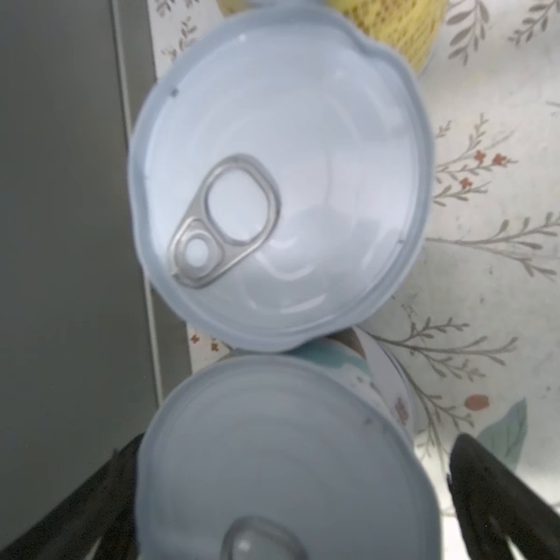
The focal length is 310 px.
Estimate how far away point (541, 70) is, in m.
0.112
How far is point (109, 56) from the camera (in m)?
0.132
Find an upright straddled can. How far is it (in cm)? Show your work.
Location: (285, 461)
Edges: (138, 457), (416, 457)
Apparent size = 416 - 138 = 278 px
Real size ≈ 6.9 cm
Distance = focal length * real size / apparent size = 310 * 6.9 / 278 = 7.7 cm
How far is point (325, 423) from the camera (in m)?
0.070
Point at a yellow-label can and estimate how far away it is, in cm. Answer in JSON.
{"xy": [397, 24], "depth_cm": 8.6}
